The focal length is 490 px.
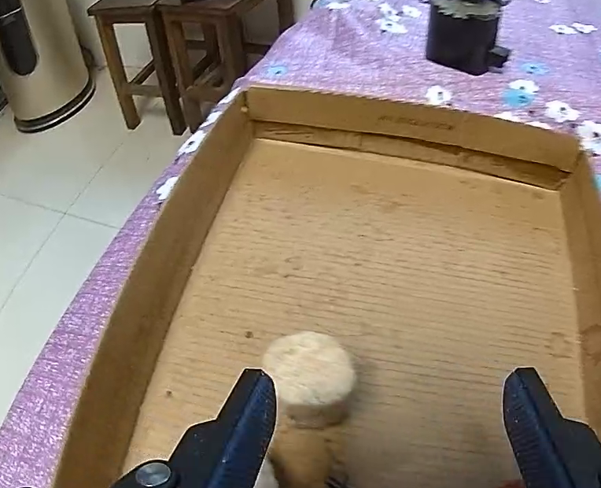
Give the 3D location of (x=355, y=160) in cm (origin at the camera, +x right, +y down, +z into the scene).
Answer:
(3.1, -4.9, 28.0)

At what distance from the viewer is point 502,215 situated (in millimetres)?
252

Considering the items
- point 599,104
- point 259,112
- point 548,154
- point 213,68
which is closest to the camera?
point 548,154

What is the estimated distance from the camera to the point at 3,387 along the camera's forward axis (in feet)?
3.399

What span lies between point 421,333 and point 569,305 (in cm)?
8.1

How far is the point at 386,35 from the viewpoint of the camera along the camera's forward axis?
39.0 cm

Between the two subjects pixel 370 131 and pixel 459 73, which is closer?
pixel 370 131

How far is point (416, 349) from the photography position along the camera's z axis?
203 millimetres

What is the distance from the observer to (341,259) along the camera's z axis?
23.5cm

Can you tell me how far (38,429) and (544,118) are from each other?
35.7 centimetres

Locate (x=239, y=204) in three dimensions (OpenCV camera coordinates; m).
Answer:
(-0.033, -0.021, 0.262)

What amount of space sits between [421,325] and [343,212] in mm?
76

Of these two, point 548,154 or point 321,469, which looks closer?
point 321,469

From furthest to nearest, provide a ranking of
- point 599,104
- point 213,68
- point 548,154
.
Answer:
point 213,68
point 599,104
point 548,154

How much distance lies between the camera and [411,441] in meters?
0.177

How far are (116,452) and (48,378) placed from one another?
6.3 cm

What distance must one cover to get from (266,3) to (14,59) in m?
0.944

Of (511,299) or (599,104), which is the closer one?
(511,299)

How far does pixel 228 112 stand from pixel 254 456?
0.665 ft

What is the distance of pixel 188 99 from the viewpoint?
1474 millimetres

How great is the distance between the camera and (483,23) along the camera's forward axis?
0.319 m

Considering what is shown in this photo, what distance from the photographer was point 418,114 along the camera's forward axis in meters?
0.258

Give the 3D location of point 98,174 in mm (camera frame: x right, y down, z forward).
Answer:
(-666, -224, 1483)
